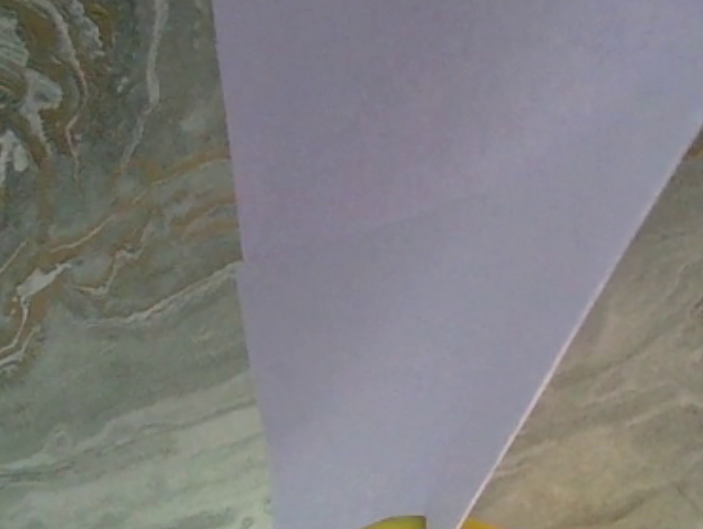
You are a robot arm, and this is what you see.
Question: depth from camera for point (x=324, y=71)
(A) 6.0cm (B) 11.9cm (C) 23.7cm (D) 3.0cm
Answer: B

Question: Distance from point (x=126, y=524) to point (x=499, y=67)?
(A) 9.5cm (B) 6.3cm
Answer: A

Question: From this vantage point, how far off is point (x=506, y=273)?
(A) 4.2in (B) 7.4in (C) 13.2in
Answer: A

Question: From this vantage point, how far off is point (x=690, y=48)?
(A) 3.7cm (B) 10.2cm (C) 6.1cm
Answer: B

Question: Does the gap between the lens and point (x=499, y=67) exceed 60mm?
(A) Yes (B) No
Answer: A

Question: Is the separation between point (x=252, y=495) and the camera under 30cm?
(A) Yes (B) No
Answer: A

